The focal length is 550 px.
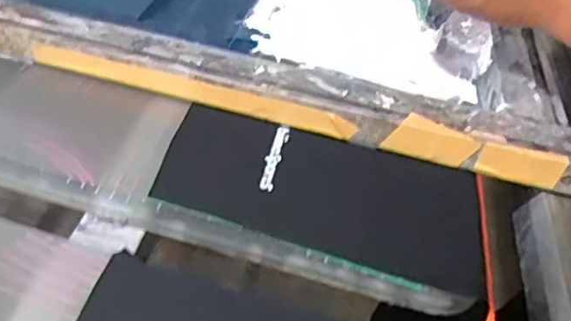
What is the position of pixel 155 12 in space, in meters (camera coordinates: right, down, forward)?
(-0.117, -0.133, 0.484)

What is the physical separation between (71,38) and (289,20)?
203 millimetres

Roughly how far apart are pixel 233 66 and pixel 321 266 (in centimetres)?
15.6

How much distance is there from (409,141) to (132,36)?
0.206 meters

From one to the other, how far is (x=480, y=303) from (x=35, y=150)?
0.877 ft

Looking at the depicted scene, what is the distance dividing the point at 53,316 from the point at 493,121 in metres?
0.297

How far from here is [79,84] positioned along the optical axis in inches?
15.21

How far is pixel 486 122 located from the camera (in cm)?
39.3

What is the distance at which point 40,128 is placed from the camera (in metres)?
0.340

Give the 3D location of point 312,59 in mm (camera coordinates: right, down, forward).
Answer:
(19, -81, 463)

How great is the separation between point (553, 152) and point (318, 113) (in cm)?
13.9

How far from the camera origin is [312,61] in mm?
461

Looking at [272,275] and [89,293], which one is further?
[272,275]

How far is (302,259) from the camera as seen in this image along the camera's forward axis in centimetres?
31.5

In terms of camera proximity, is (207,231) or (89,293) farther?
(207,231)

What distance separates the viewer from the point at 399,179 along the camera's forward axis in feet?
1.265

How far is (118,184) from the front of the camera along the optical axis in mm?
325

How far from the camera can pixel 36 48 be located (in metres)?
0.383

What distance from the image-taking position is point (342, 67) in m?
0.464

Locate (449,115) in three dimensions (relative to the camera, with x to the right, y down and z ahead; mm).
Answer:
(102, -29, 394)
